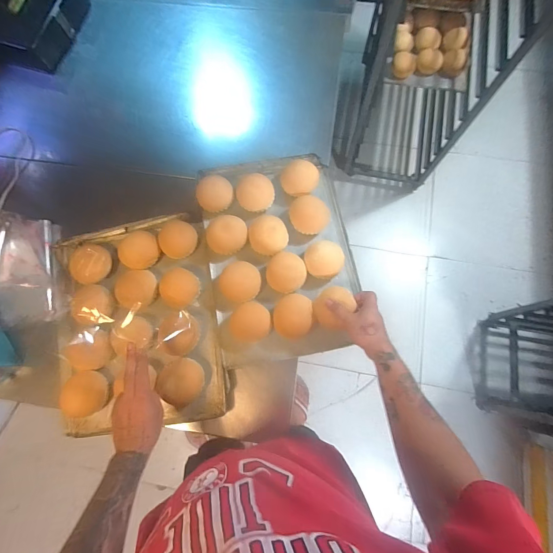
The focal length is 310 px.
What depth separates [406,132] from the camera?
1.701m

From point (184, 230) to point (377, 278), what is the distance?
110.5 cm

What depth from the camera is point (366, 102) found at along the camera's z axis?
1.154 meters

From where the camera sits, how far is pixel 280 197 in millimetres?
776

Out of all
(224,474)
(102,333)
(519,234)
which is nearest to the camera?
(224,474)

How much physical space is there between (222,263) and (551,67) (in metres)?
2.433

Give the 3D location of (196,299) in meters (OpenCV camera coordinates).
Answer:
(-0.183, 0.052, 0.708)

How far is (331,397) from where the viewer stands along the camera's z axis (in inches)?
53.35

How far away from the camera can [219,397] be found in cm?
66.2

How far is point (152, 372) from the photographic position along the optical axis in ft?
2.166

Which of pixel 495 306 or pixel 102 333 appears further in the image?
pixel 495 306

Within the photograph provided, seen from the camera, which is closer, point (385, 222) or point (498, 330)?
point (498, 330)

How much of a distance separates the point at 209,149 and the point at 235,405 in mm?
662

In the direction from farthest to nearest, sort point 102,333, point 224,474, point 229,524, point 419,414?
point 102,333
point 419,414
point 224,474
point 229,524

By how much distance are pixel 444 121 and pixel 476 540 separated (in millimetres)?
1482

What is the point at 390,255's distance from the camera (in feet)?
5.171

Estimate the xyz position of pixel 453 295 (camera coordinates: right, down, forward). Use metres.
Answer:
(0.812, 0.088, 1.416)

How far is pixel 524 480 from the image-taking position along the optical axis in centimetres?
121.7

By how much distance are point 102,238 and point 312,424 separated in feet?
3.653

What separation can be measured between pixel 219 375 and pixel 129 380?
19.2 cm

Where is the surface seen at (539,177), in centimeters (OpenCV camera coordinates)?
(155.7, -58.4, 182.5)

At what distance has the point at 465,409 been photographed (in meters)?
1.292
